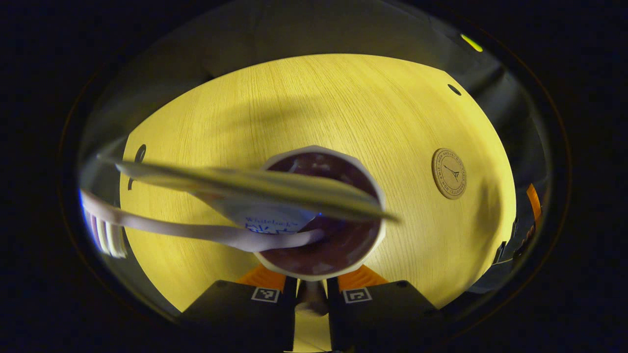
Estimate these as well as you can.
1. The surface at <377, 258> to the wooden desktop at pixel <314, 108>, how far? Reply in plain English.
It comes to 251 mm.
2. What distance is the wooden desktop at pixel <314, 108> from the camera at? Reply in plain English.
Approximately 207 mm.
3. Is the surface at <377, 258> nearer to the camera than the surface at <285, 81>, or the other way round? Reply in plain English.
It's the surface at <377, 258>.
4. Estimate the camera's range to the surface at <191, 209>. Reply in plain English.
174 mm.
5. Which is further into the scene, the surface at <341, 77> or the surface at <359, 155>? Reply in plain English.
The surface at <341, 77> is further.
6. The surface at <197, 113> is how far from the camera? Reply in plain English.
Close to 203 mm.
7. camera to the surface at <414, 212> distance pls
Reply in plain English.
180 mm or so.
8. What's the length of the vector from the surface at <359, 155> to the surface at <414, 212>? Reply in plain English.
118 mm
